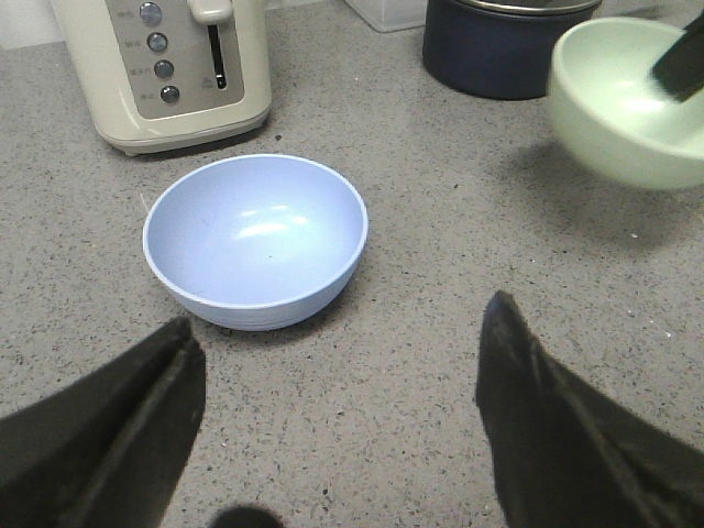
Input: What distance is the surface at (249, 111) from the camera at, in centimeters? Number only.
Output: 45.3
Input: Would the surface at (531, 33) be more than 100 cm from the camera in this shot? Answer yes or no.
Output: No.
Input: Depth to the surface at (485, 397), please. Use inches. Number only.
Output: 4.3
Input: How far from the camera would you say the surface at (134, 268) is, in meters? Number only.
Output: 0.373
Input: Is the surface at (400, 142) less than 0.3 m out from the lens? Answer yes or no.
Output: No.
